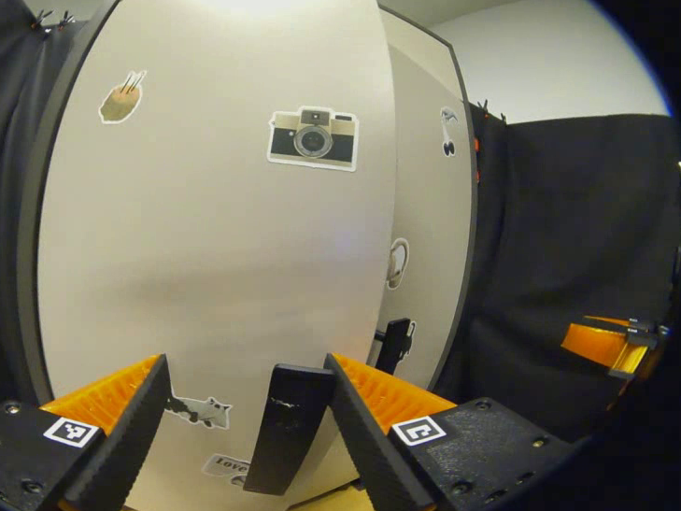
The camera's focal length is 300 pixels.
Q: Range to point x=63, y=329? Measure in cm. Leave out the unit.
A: 11.7
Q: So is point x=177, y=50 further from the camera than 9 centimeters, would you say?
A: yes
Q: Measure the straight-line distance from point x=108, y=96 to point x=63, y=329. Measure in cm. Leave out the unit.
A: 16.9
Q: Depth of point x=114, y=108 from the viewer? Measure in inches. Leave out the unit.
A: 4.5
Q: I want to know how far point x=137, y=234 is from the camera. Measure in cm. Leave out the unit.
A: 12.7
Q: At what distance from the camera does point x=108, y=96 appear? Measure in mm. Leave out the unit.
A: 112
